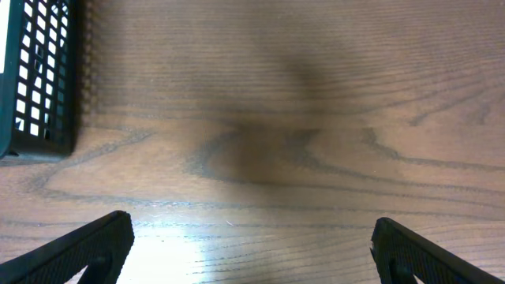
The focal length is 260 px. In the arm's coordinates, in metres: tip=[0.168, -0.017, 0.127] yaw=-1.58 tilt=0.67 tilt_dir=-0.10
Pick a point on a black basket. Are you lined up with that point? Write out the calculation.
Black basket: at (37, 78)
Going straight down, the gripper lands at: (239, 215)
Error right in the image ≈ -0.151 m
Error up in the image ≈ 0.098 m
Image right, in the arm's axes = (cos(yaw), sin(yaw)) = (cos(-1.58), sin(-1.58)) = (-0.009, -1.000)
Image up, in the arm's axes = (-sin(yaw), cos(yaw)) = (1.000, -0.009)
Move = error right * image right + error up * image up = -0.151 * (-0.009, -1.000) + 0.098 * (1.000, -0.009) = (0.099, 0.150) m
Target = tip + move = (0.168, -0.017) + (0.099, 0.150) = (0.267, 0.133) m
Distance to move = sqrt(0.099^2 + 0.150^2) = 0.180 m
Lined up (within 0.02 m)? 0.180 >= 0.02, so no
